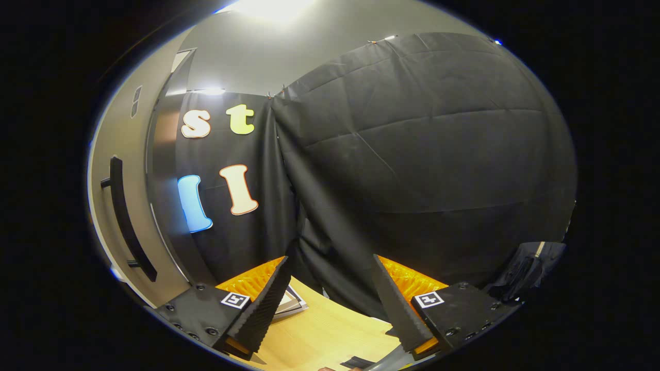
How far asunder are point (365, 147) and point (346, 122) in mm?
156

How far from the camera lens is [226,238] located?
0.672 metres

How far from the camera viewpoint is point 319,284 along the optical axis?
95.8 cm

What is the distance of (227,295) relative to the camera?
61 millimetres

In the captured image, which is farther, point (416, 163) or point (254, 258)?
point (254, 258)

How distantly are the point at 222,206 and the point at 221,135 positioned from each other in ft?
1.554

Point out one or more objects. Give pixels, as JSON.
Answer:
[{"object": "long black handle", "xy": [126, 216]}, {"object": "wooden table", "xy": [330, 335]}]

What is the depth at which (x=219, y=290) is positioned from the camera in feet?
0.208

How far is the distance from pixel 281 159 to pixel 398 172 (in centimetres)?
73.6

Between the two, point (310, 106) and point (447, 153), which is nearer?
point (447, 153)

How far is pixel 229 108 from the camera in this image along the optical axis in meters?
0.805

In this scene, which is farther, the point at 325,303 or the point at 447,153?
the point at 325,303

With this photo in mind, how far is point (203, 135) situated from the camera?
2.163 ft

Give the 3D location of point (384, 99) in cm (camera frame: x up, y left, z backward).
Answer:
(39.3, -20.4, -51.7)

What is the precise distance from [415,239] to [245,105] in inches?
52.80

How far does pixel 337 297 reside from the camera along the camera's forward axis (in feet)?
2.753

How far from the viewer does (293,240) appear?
0.953 metres

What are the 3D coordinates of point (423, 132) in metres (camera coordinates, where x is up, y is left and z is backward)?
(0.215, -0.309, -0.456)
